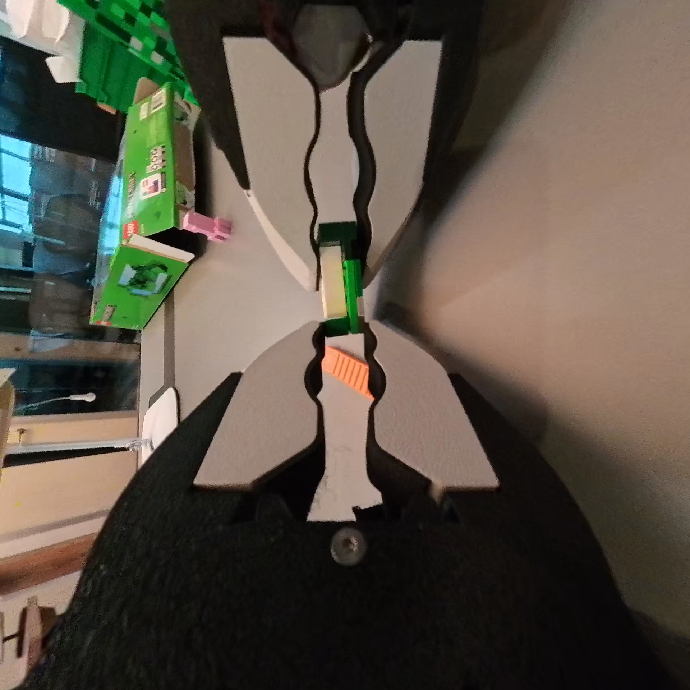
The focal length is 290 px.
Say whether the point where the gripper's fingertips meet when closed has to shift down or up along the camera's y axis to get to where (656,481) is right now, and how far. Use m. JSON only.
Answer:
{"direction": "down", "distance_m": 0.048}

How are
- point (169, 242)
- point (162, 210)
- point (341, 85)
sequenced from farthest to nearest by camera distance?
point (169, 242) → point (162, 210) → point (341, 85)

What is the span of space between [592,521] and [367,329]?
0.097 metres

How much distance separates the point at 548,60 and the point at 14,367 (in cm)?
419.6

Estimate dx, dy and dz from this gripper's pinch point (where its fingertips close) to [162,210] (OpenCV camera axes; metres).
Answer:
(-0.205, -0.143, 0.182)

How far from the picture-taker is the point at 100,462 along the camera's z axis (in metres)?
2.950

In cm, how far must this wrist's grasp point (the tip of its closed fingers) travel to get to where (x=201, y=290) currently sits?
27.7

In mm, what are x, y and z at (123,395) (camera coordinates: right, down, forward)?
(-2584, 592, 3371)

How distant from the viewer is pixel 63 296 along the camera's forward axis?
2.902 metres

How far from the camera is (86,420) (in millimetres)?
2992

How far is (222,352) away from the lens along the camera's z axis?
0.293m

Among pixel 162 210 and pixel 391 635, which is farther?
pixel 162 210

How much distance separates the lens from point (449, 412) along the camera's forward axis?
8.1cm

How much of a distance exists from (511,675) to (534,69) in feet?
0.585

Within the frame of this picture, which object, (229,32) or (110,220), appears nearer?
(229,32)

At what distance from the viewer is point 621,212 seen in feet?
0.303

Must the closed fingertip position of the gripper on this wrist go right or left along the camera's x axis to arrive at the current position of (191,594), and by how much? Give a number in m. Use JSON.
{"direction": "left", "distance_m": 0.023}

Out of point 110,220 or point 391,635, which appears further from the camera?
point 110,220

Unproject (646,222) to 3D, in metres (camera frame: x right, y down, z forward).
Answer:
(0.092, -0.037, 0.088)

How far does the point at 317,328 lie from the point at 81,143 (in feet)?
4.618

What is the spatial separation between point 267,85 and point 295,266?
0.204ft

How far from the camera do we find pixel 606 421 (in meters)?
0.090

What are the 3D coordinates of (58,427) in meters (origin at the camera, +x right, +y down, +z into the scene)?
(-2.802, 0.807, 2.834)

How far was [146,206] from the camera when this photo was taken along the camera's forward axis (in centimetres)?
33.4

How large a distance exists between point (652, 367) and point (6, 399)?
52.9cm

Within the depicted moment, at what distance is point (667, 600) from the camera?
0.078 metres

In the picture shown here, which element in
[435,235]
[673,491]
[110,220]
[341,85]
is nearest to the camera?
[673,491]
